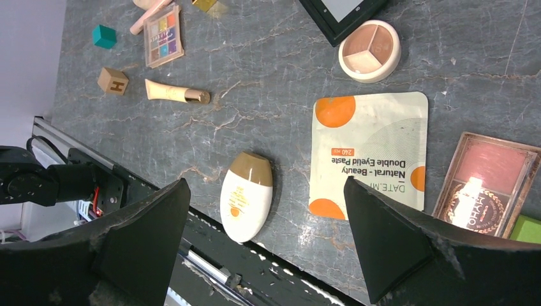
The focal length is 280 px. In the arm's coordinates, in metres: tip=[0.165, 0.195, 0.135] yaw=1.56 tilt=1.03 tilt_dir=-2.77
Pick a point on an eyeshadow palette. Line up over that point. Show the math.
Eyeshadow palette: at (494, 164)
Going straight down, the gripper lands at: (339, 175)
Error right in the image ≈ 0.112 m
Error up in the image ≈ 0.011 m
Image right, in the arm's axes = (cos(yaw), sin(yaw)) = (cos(1.56), sin(1.56)) = (0.011, 1.000)
Image up, in the arm's axes = (-sin(yaw), cos(yaw)) = (-1.000, 0.011)
Move = error right × image right + error up × image up = 0.112 × (0.011, 1.000) + 0.011 × (-1.000, 0.011) = (-0.010, 0.112) m
Goal = tip + move = (0.165, 0.195) + (-0.010, 0.112) = (0.155, 0.307) m
Distance to move = √((-0.010)² + 0.112²) = 0.112 m
Lined up to begin with (within 0.02 m)? 0.112 ≥ 0.02, so no
